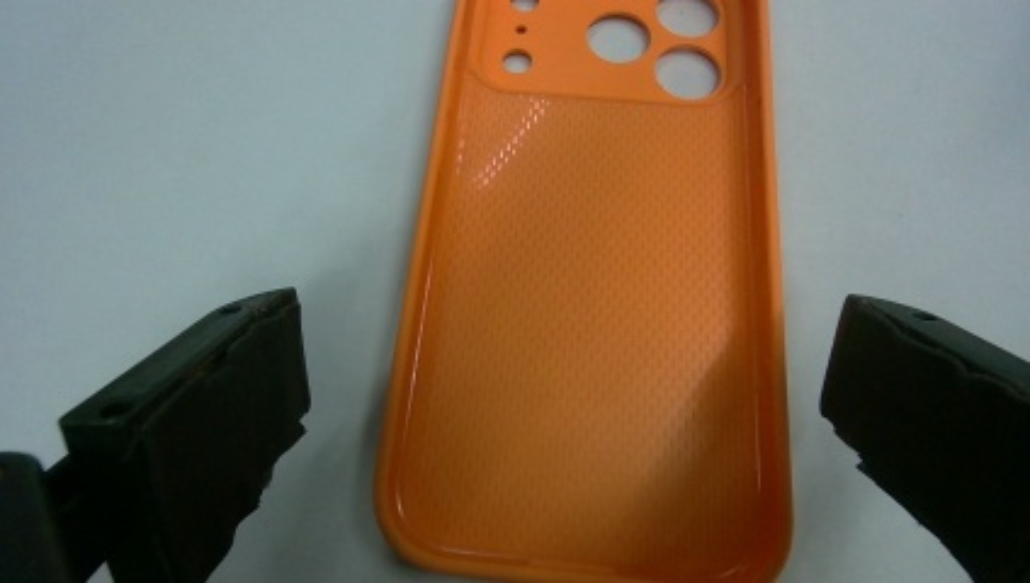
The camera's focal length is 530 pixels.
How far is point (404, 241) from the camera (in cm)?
12.2
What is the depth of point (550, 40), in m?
0.14
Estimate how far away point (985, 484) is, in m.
0.06
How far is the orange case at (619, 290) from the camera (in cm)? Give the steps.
Physical span ≈ 7.9 cm
Endpoints: (406, 290), (778, 290)
Span in the image = 778 - 406 = 372 px
Distance from the camera = focal length * physical span / span in the image = 530 * 7.9 / 372 = 11.3 cm
